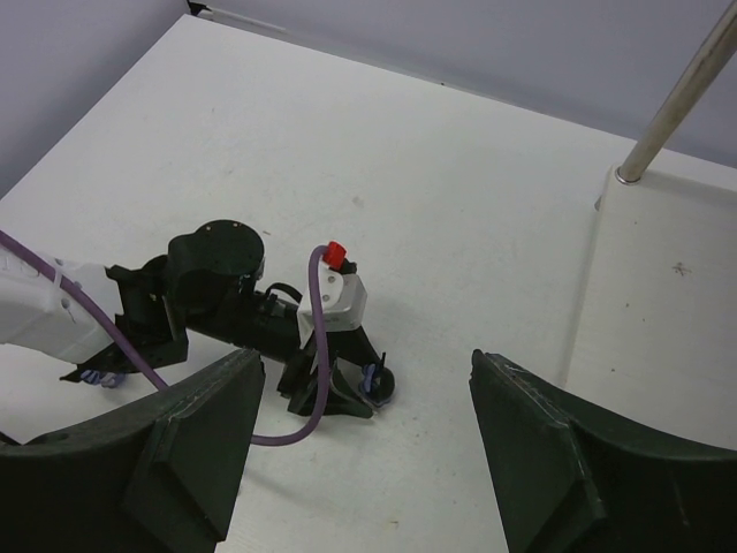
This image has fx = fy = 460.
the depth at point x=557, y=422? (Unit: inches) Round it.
It's 3 inches away.
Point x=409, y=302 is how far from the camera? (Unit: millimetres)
That's 547 millimetres.
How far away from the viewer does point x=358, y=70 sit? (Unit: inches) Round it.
That's 29 inches.
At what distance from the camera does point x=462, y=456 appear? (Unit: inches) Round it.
18 inches, roughly.
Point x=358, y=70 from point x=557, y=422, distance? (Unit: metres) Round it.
Just about 0.75 metres.
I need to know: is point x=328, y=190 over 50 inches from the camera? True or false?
false
